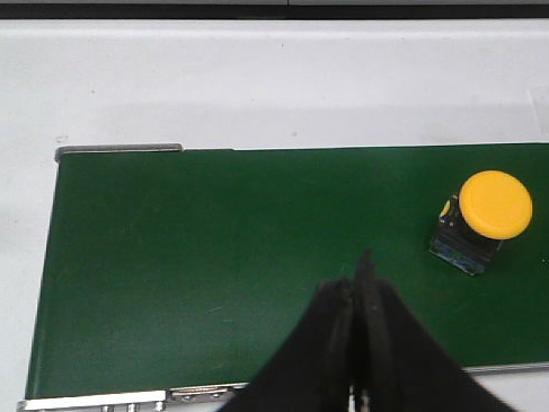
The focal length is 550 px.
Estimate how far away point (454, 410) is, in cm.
6.7
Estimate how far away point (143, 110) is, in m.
0.448
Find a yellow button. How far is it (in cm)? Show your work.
Location: (496, 203)
Edges: (459, 204), (531, 204)
Size in the image = 531 - 459 = 72 px
Actual size ≈ 3.8 cm
Depth = focal length * actual size / size in the image = 550 * 3.8 / 72 = 29.0 cm
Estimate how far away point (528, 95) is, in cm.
49.2
